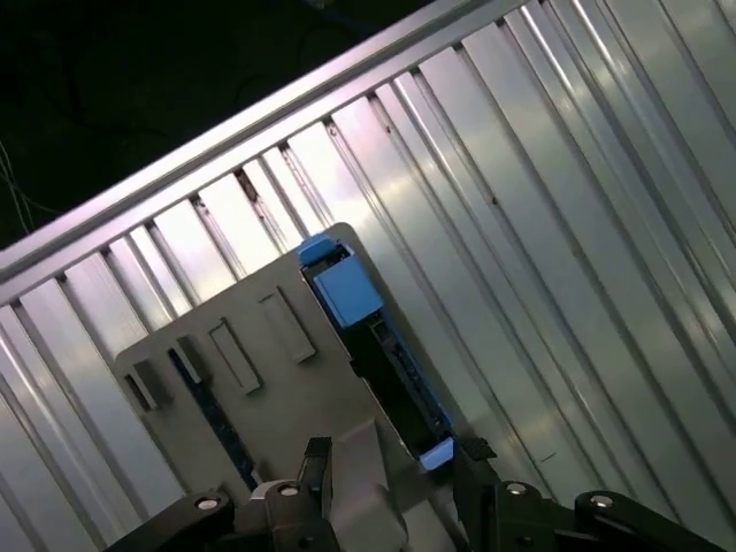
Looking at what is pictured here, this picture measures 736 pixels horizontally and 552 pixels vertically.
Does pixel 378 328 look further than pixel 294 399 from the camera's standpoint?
No

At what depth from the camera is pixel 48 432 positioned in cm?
34.8

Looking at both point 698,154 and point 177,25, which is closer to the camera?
point 698,154

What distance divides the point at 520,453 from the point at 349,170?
0.262 m

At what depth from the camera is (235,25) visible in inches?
45.81

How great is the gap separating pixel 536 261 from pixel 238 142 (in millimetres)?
255

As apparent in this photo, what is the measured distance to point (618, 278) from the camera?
364 mm

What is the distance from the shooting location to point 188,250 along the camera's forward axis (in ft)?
1.157

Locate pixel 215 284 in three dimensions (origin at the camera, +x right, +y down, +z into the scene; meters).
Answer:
(-0.116, 0.003, 0.353)

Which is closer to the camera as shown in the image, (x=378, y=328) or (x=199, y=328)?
(x=378, y=328)

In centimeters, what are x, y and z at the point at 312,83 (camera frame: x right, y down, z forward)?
(-4.1, -15.4, 35.4)

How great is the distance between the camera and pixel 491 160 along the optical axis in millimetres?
362

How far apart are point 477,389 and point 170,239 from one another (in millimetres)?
266

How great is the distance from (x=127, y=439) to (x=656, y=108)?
19.53 inches

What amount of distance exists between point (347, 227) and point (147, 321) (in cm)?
17.1

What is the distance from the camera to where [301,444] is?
13.67 inches

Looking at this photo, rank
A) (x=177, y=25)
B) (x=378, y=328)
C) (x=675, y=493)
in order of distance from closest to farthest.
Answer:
(x=378, y=328) < (x=675, y=493) < (x=177, y=25)

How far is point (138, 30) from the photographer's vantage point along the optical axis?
1.154 m

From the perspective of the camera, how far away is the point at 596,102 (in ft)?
1.196

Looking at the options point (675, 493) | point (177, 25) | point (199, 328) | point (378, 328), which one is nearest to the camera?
point (378, 328)

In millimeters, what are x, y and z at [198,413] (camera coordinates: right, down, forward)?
(-126, 100, 344)

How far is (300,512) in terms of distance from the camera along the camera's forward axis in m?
0.103

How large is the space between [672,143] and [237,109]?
1048 millimetres
